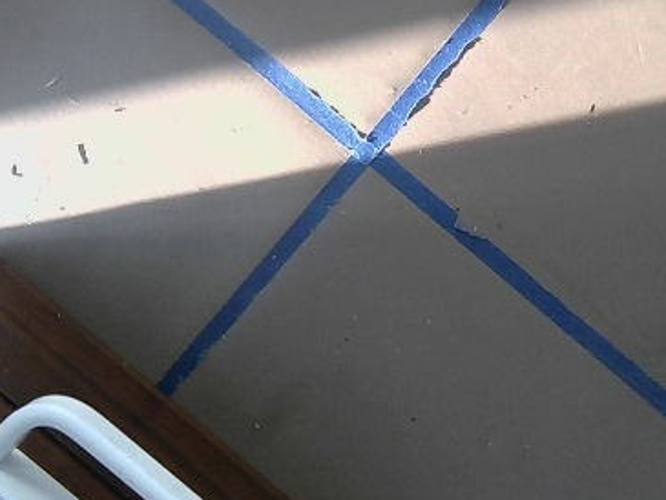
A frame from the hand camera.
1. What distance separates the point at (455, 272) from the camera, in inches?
16.3 inches
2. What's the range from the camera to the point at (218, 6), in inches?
16.2 inches
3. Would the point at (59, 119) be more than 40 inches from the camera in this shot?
No
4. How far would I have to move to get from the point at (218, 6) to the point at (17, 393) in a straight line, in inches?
8.1 inches
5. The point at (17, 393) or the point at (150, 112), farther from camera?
The point at (150, 112)
